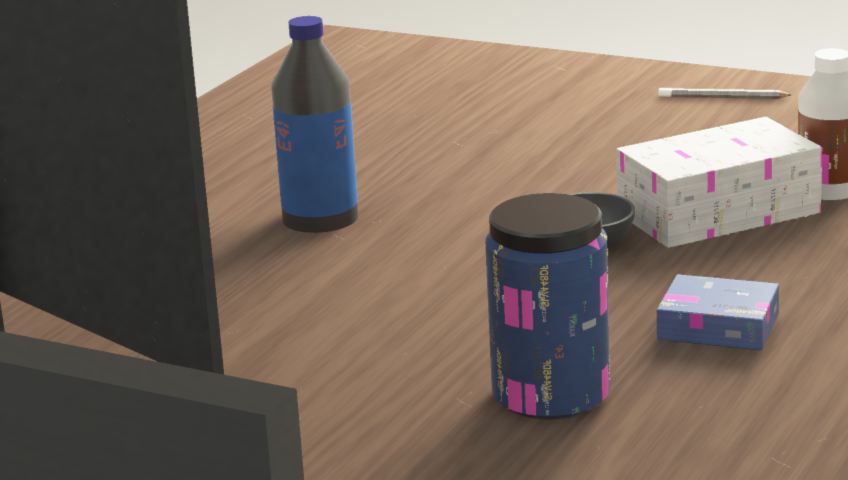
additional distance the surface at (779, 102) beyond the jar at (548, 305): 2.1 feet.
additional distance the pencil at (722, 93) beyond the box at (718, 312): 1.7 feet.
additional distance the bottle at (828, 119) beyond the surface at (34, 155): 1.6 feet.
